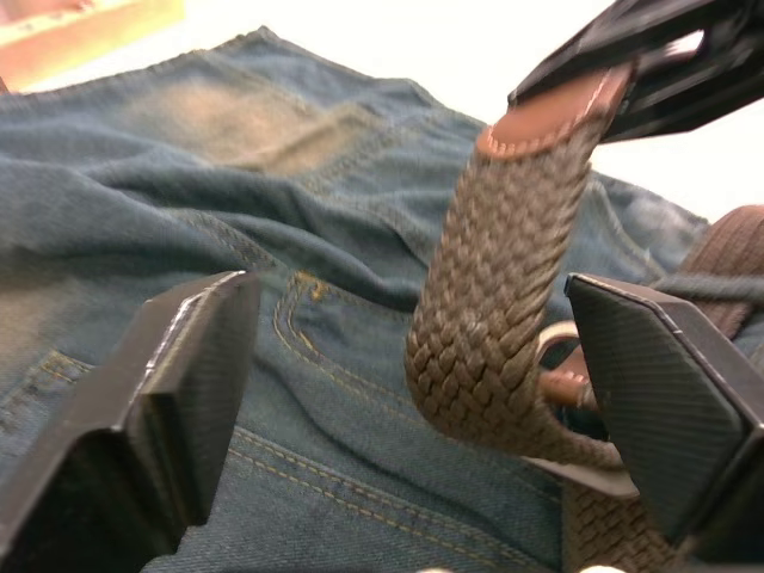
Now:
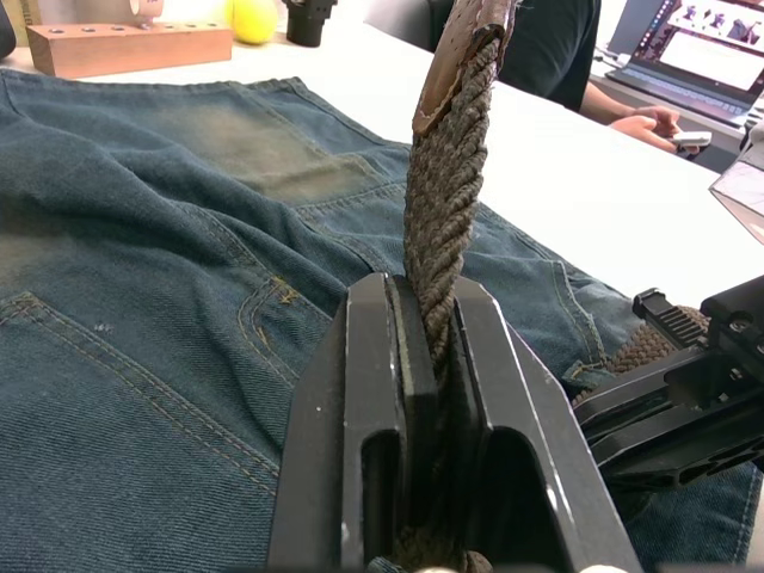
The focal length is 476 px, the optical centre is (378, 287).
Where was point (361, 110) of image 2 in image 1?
[339, 45]
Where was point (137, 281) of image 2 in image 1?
hidden
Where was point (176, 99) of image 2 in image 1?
[142, 86]
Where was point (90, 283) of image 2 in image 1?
[114, 325]
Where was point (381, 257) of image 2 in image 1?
[405, 217]
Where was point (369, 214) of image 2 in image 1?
[380, 170]
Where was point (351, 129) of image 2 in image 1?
[335, 72]
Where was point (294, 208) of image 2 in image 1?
[300, 182]
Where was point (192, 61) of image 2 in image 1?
[146, 34]
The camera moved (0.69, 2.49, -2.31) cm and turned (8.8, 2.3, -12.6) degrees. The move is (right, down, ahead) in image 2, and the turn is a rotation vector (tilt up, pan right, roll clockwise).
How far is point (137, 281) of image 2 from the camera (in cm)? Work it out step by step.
In image 1: hidden, so can't triangulate
Depth ≈ 24.4 cm
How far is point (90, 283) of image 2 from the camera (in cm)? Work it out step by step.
In image 1: (114, 325)
Lens distortion: small
With the camera's turn undone = (114, 325) rotated by (-8.8, -2.3, 12.6) degrees = (74, 338)
Shift in y = 338 - 283 = 55 px
Pixels from centre = 338 - 287 = 51 px
Depth = (focal length * move down - pixels from centre * move ahead) / shift = (476 * 2.49 - 51 * (-2.31)) / 55 = (1185.24 - (-117.81)) / 55 = 1303.05 / 55 = 23.7 cm
